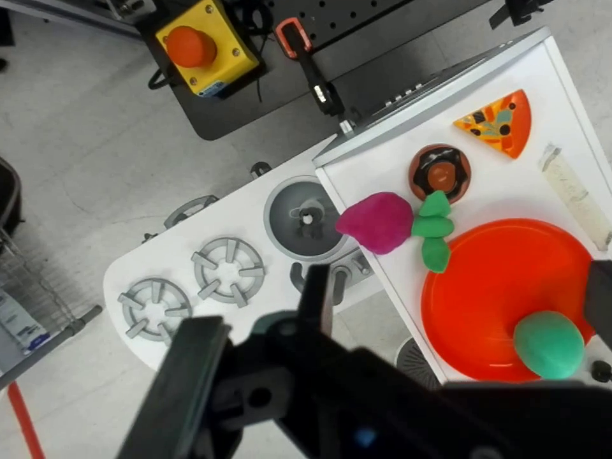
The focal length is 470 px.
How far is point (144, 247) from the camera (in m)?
0.885
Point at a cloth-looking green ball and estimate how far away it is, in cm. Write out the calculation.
Pixel: (548, 344)
Endpoints: (527, 367), (572, 322)
Size in the image = sqrt((572 - 527)**2 + (367 - 322)**2) = 64 px
Physical size ~ 6.2 cm
Depth = focal length * physical size / size in the image = 470 * 6.2 / 64 = 45.5 cm
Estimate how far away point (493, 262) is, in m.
0.480
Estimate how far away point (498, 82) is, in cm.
43.7
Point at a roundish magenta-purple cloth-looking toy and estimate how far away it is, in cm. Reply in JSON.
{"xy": [380, 222], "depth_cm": 43.2}
